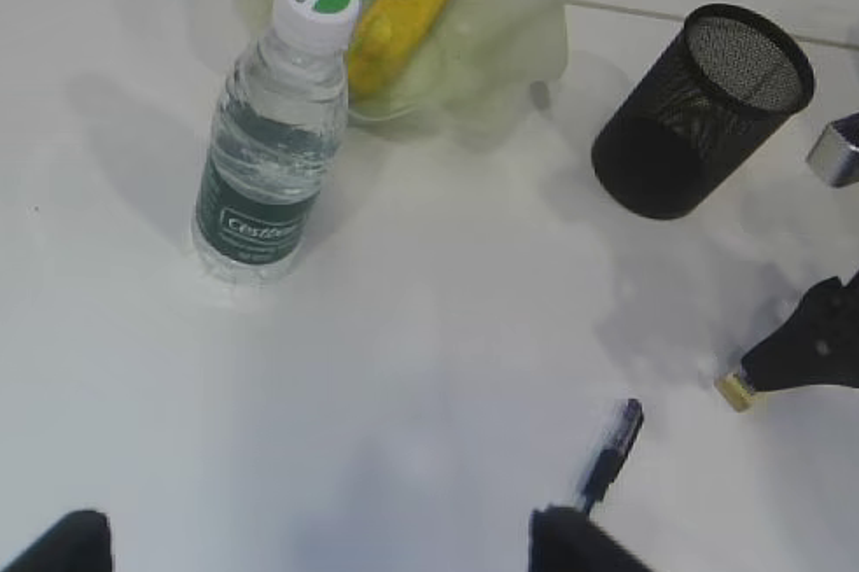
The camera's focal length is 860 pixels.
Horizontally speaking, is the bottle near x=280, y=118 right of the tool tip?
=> No
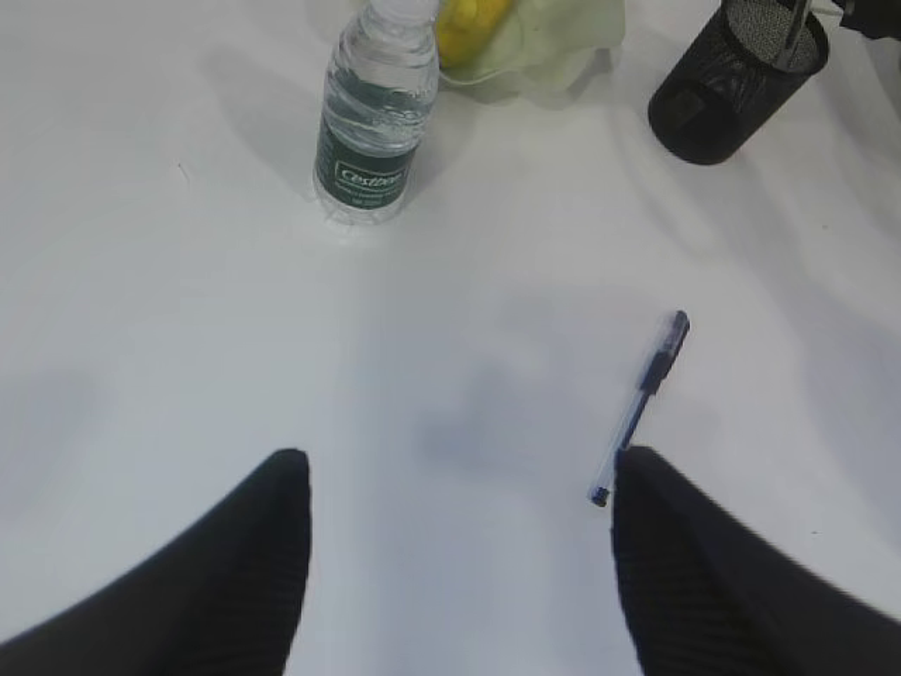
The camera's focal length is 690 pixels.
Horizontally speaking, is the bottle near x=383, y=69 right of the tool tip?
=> No
